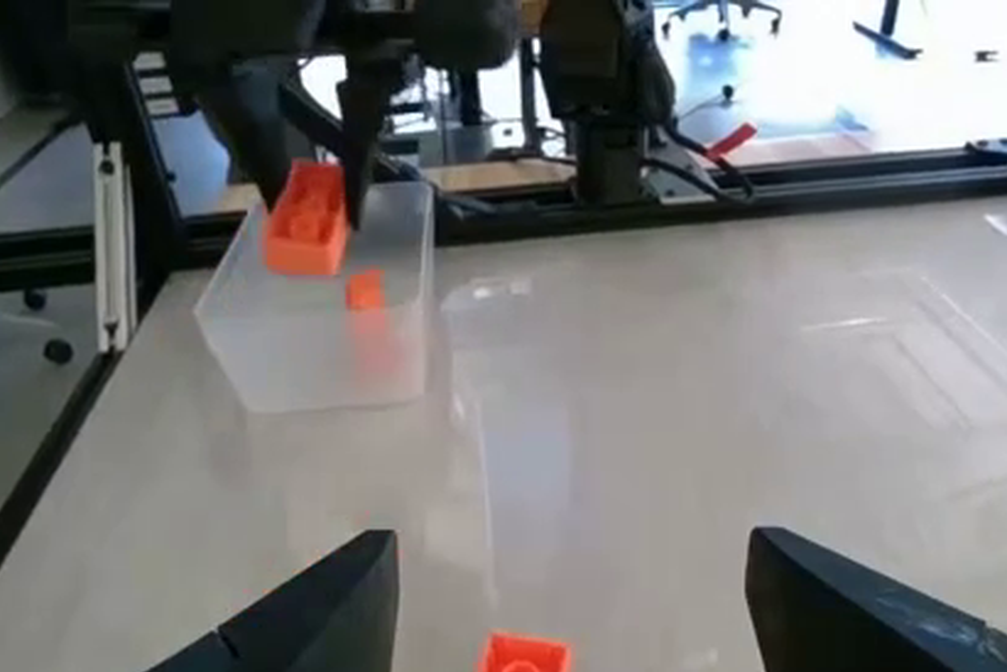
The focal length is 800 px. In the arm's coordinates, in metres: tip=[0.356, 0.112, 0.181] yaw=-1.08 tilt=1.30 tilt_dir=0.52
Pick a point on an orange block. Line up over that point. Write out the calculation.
Orange block: pixel (525, 665)
Going straight down, the gripper lands: below the picture
Error right in the picture ≈ -0.023 m
Error up in the picture ≈ 0.110 m
Picture right, in the arm's axes = (cos(yaw), sin(yaw)) = (cos(-1.08), sin(-1.08)) = (0.471, -0.882)
Picture up, in the arm's axes = (-sin(yaw), cos(yaw)) = (0.882, 0.471)
Move = error right × picture right + error up × picture up = -0.023 × (0.471, -0.882) + 0.110 × (0.882, 0.471) = (0.086, 0.072) m
Target = tip + move = (0.356, 0.112) + (0.086, 0.072) = (0.442, 0.184) m
Length of the move = √(0.086² + 0.072²) = 0.112 m
Lined up already (within 0.02 m)? 0.112 ≥ 0.02, so no
